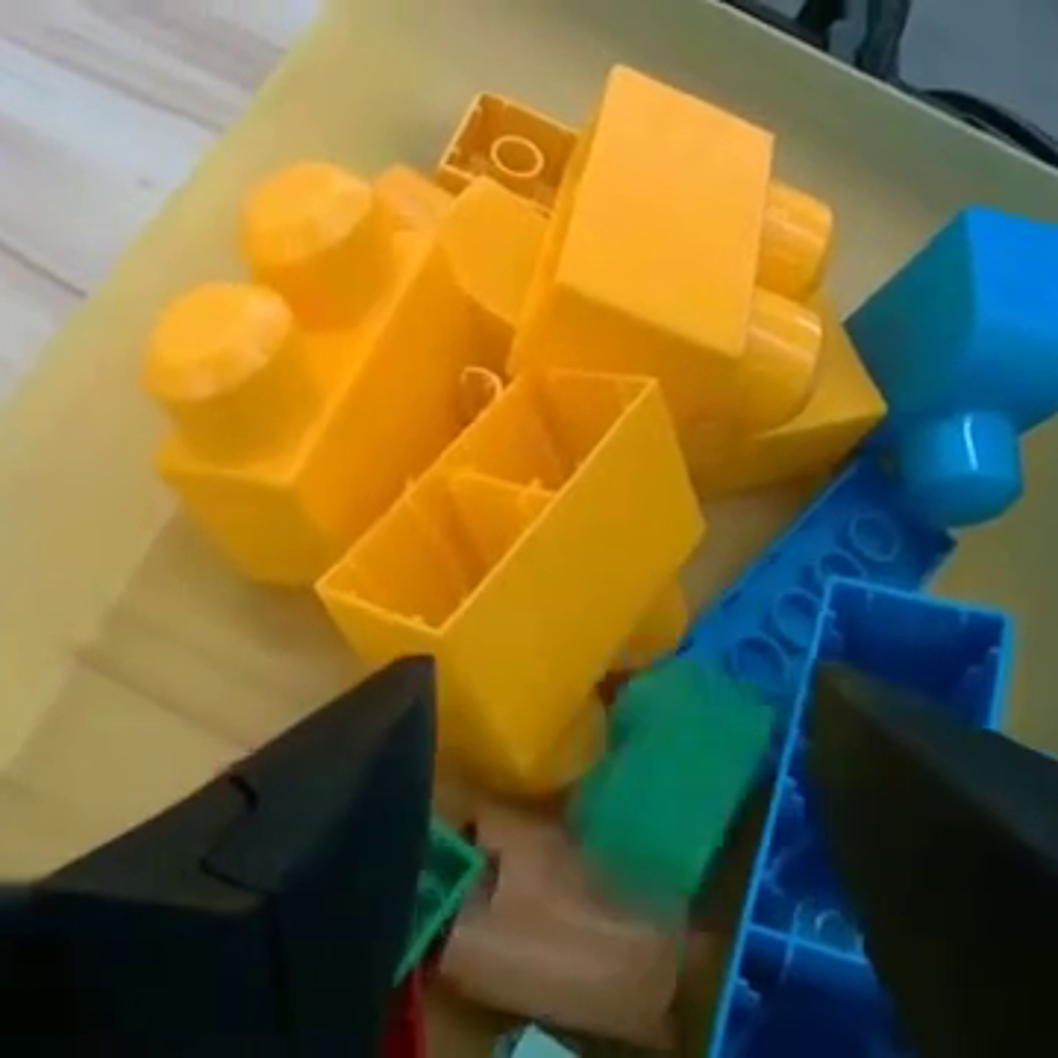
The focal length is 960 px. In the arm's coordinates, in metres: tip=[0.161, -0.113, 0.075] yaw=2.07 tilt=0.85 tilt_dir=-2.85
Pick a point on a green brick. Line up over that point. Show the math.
Green brick: at (653, 777)
Going straight down, the gripper lands at: (506, 813)
Error right in the image: about 0.022 m
Error up in the image: about 0.005 m
Image right, in the arm's axes = (cos(yaw), sin(yaw)) = (cos(2.07), sin(2.07)) = (-0.479, 0.878)
Image up, in the arm's axes = (-sin(yaw), cos(yaw)) = (-0.878, -0.479)
Move = error right * image right + error up * image up = 0.022 * (-0.479, 0.878) + 0.005 * (-0.878, -0.479) = (-0.015, 0.017) m
Target = tip + move = (0.161, -0.113) + (-0.015, 0.017) = (0.146, -0.096) m
Distance to move = sqrt((-0.015)^2 + 0.017^2) = 0.023 m
Already lined up (within 0.02 m)? 0.023 >= 0.02, so no
